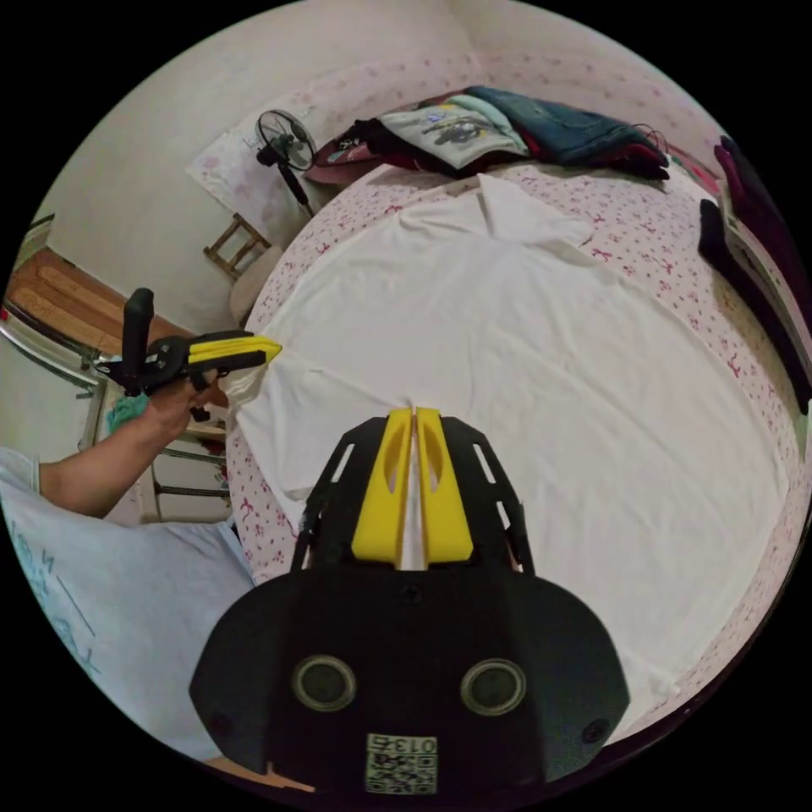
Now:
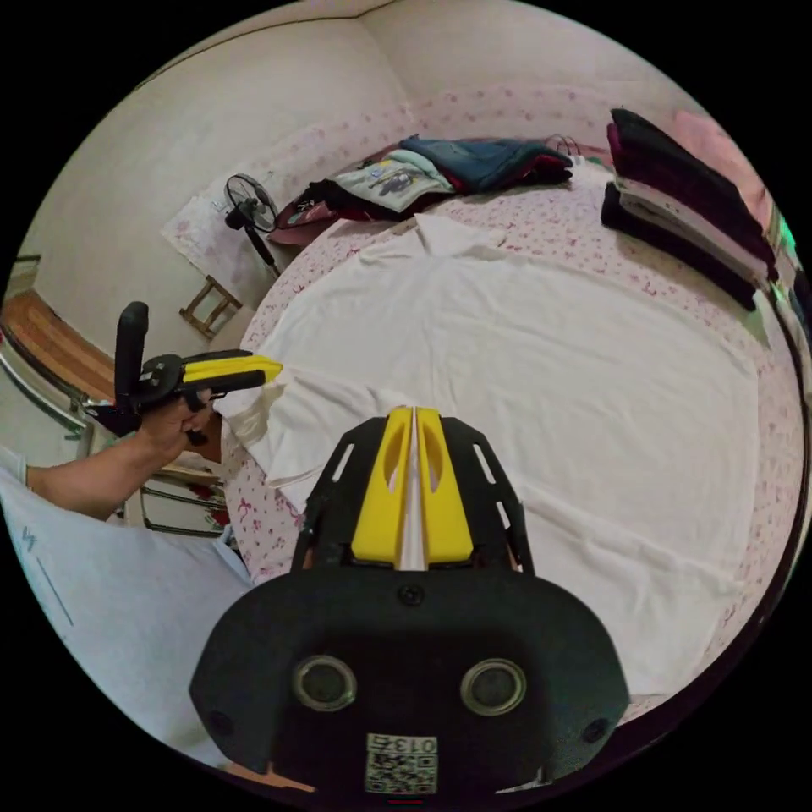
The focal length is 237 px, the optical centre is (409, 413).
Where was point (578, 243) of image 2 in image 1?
[674, 270]
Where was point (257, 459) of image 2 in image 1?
[259, 464]
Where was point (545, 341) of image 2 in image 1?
[616, 410]
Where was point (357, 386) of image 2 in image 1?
[375, 410]
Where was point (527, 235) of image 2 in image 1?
[618, 239]
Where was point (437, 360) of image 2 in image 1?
[481, 402]
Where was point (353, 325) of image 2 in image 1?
[382, 316]
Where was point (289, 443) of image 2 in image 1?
[294, 457]
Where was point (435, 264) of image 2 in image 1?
[497, 249]
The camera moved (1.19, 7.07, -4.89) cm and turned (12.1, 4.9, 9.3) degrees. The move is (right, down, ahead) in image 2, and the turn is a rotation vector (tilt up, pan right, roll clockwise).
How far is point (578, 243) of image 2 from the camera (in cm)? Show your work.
Match in image 1: (674, 270)
Lens distortion: too large to triangulate
Depth by eye ~ 22.8 cm
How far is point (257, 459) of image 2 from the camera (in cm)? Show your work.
Match in image 1: (259, 464)
Lens distortion: too large to triangulate
Depth by eye ~ 24.0 cm
